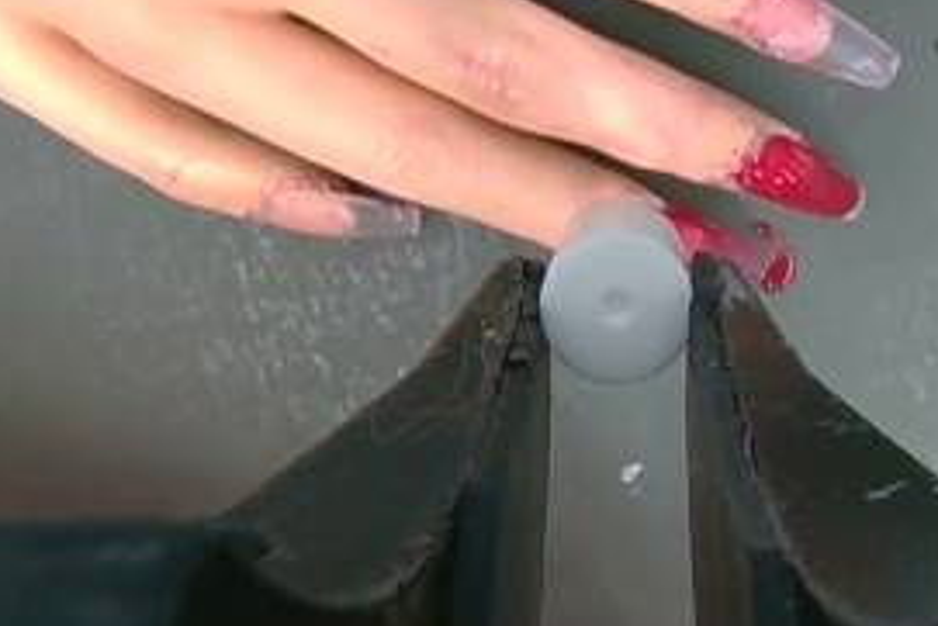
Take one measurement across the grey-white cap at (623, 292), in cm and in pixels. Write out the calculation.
True size ≈ 1.4 cm
Edge pixels: (541, 292), (690, 292)
Apparent size = 690 − 541 = 149 px
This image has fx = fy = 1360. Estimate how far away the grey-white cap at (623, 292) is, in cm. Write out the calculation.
Depth = focal length × true size / apparent size = 1360 × 1.4 / 149 = 12.8 cm
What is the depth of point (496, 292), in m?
0.133
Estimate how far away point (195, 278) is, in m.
0.229
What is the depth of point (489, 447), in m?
0.093
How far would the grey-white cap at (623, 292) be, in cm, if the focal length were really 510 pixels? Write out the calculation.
Depth = focal length × true size / apparent size = 510 × 1.4 / 149 = 4.8 cm
